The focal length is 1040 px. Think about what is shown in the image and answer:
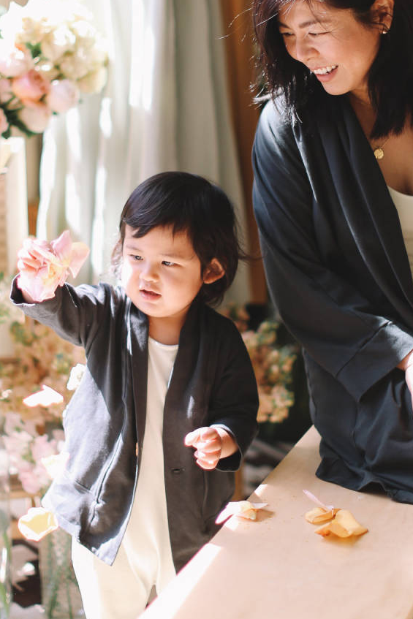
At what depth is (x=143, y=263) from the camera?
60.8 inches

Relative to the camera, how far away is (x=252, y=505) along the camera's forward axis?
59.2 inches

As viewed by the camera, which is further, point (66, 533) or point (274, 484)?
point (66, 533)

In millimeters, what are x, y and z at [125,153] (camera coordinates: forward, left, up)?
(2153, 169, 324)

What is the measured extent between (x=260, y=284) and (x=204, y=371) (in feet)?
3.46

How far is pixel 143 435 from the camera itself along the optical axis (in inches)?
63.2

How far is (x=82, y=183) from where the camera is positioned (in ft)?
7.08

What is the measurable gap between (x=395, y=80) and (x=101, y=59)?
0.67 m

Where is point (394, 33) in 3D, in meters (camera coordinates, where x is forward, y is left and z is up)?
(1.55, -0.28, 0.41)

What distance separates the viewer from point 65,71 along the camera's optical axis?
1961 millimetres

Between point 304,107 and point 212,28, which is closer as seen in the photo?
point 304,107

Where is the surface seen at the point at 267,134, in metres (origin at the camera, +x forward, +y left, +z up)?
(1.65, -0.10, 0.28)

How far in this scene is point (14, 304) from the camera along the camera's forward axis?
1563 millimetres

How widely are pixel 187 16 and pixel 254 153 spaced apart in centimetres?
63

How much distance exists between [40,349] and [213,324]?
0.63 m

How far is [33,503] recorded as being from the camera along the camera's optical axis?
2.32 meters

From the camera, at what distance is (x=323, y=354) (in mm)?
1639

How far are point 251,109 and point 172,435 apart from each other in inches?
44.3

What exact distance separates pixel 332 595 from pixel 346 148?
0.66 m

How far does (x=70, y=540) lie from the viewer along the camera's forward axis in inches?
81.3

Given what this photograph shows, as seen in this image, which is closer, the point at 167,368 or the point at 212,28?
the point at 167,368
